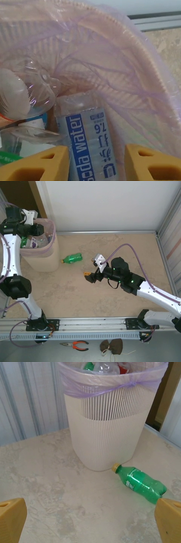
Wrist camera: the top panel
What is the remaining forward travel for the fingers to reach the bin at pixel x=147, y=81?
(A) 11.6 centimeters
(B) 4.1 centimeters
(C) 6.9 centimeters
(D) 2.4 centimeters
C
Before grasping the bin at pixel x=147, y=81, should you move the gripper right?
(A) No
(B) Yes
B
